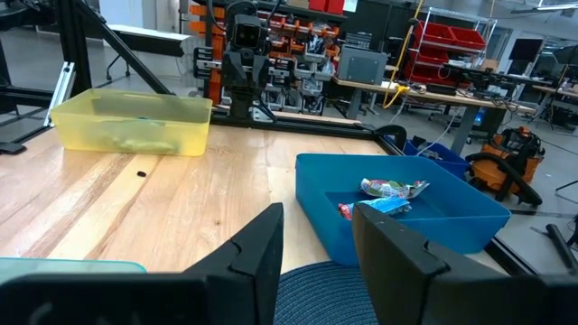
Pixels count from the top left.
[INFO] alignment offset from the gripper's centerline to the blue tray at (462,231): 20.3 centimeters to the right, 15.1 centimeters down
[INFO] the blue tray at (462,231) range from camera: 36.2 centimeters
